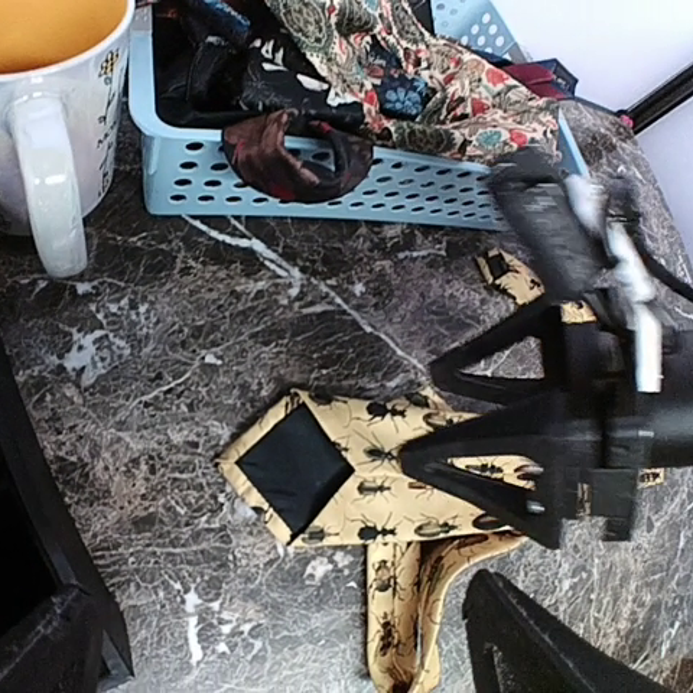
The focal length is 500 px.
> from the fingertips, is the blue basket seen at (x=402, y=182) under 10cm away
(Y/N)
N
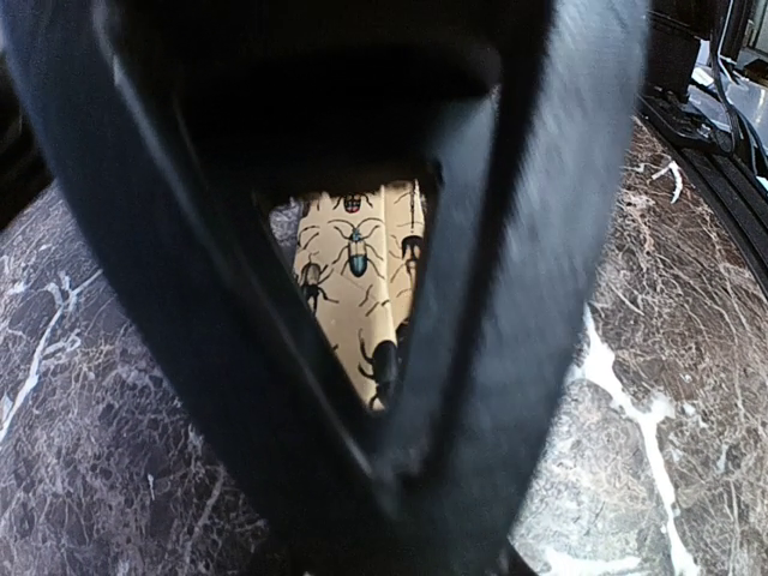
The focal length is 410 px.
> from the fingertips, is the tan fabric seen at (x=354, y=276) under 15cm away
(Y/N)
Y
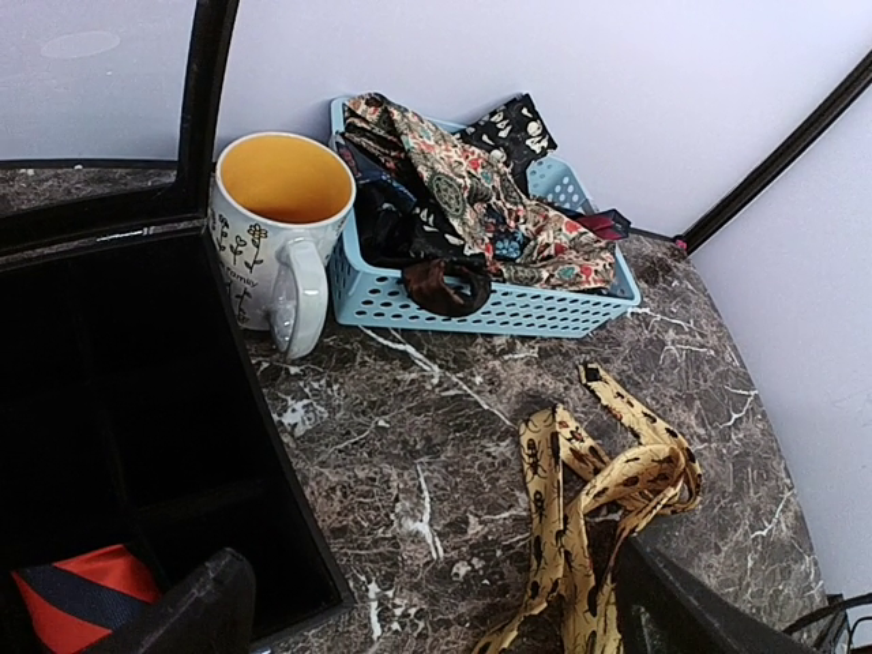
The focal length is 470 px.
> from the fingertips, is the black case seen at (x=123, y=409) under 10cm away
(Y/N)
N
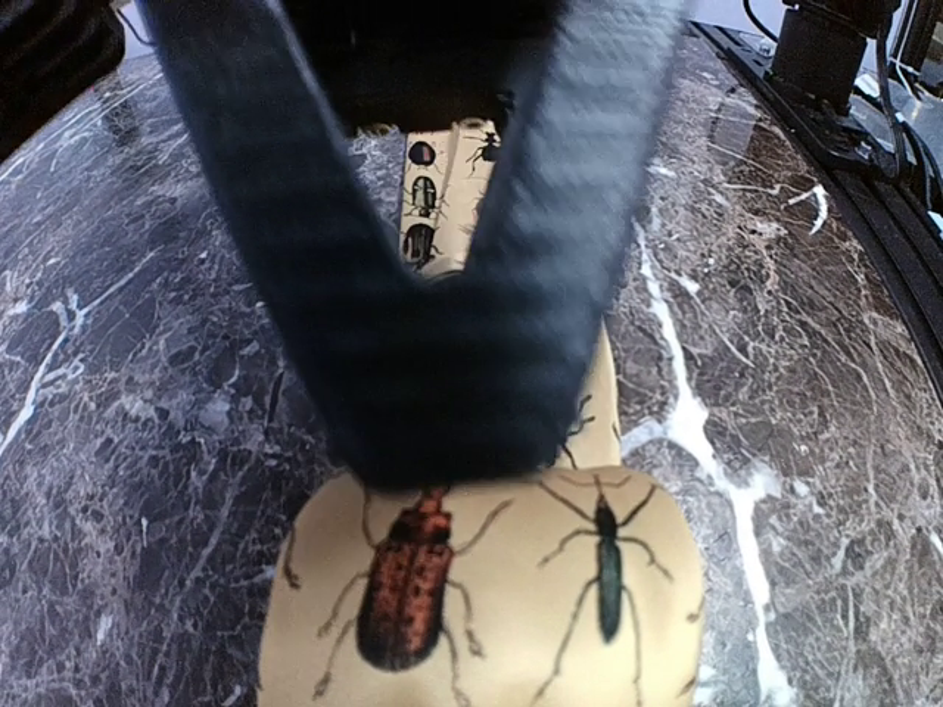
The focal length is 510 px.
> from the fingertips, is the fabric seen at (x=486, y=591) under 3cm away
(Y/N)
N
